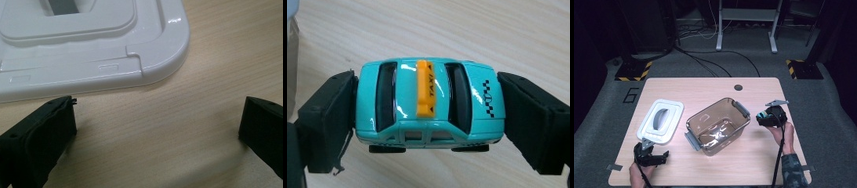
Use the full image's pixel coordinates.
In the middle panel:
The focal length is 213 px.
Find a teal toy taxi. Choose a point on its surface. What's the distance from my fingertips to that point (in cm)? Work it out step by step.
Where the fingertips would meet: pixel (423, 87), depth ~ 11.2 cm
Teal toy taxi: pixel (430, 102), depth ~ 7.5 cm
Forward = object depth - fingertip depth = 7.5 - 11.2 = -3.7 cm
Right of the fingertips ~ 0.0 cm
Down from the fingertips ~ 0.3 cm
Straight-line distance = sqrt(forward**2 + right**2 + down**2) = sqrt((-3.7)**2 + 0.0**2 + 0.3**2) = 3.7 cm
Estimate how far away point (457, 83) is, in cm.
8.4
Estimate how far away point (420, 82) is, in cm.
7.8
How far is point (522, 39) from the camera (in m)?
0.234
